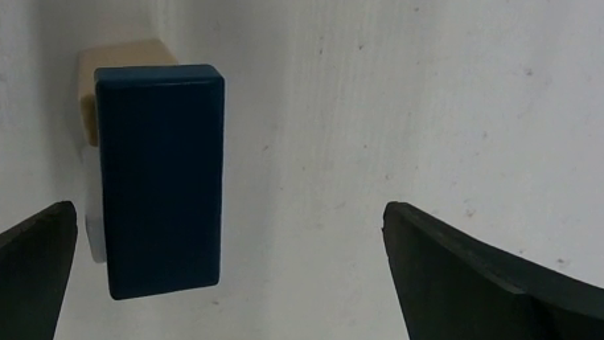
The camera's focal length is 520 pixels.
[request] A crop window starts centred on the image; to move it farther from the wood block tower at (x=152, y=144), should it slide left or right?
1: left
2: right
[reply] 2
[request] Would it be wrong to say the long dark blue block at (x=164, y=211) is in the right half of the picture?
1: no
2: yes
[reply] 2
[request] Does a leftward nudge carry the wood block tower at (x=152, y=144) away from the centre or toward the centre of the image?
1: away from the centre
2: toward the centre
[reply] 1
[request] Would the wood block tower at (x=152, y=144) have a smaller row number than the long dark blue block at (x=164, y=211) in an image array where row 0 is the top?
1: no
2: yes
[reply] 2
